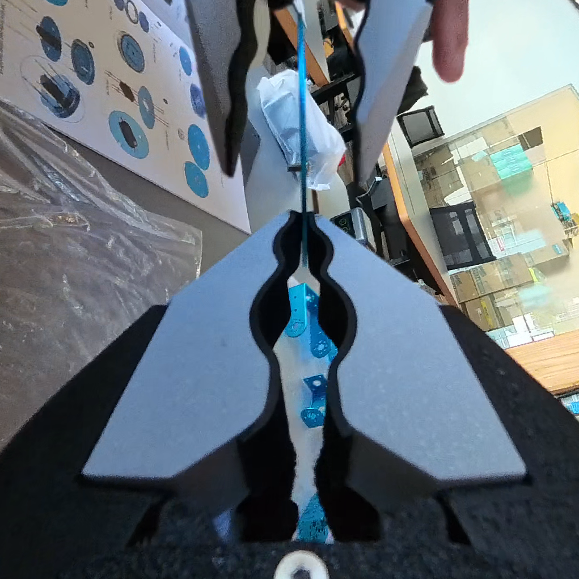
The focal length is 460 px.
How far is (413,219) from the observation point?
5.675ft

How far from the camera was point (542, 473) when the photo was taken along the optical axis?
0.064 meters

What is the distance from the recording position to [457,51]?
17.1cm

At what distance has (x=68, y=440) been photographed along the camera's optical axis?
0.236 feet

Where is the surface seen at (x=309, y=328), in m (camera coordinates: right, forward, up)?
(0.025, 0.531, -0.043)

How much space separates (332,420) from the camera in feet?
0.242

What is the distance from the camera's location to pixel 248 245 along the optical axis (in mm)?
116

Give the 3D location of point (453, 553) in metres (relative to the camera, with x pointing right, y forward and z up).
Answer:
(0.019, 0.053, -0.030)

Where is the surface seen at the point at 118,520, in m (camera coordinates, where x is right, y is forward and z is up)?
(-0.022, 0.062, -0.030)

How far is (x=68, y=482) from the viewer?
2.61 inches

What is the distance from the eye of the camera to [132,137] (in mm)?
364

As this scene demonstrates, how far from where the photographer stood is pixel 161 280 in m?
0.335
